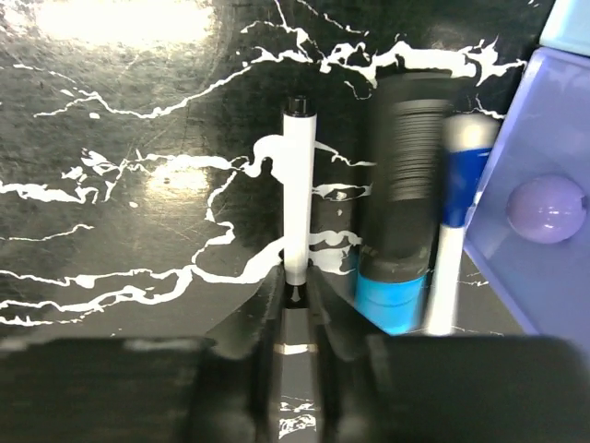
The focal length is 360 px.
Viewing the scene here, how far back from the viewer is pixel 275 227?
13.9 centimetres

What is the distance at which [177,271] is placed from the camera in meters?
0.146

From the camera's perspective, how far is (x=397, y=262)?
13.2cm

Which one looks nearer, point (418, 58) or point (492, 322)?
point (418, 58)

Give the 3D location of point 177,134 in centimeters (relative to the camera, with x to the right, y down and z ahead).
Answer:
(-3.9, -2.9, 11.5)

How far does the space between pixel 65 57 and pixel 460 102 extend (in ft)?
0.396

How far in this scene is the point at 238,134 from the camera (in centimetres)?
11.7

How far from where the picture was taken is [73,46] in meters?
0.098

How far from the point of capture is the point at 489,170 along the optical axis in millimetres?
131

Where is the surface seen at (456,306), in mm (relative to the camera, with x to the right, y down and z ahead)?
(78, 40, 177)

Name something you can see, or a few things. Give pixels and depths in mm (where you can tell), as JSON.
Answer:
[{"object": "thin white pen", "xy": [297, 185], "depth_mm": 121}, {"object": "blue-and-white pen", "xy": [456, 212], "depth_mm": 133}, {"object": "purple bin", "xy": [553, 120], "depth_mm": 107}, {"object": "blue band", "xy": [389, 304]}]

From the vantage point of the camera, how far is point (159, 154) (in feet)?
0.387

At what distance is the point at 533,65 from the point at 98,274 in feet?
0.561

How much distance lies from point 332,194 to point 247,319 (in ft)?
0.203

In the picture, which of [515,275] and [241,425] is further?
[515,275]

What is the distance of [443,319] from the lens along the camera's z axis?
16.0cm

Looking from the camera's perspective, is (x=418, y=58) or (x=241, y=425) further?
(x=418, y=58)
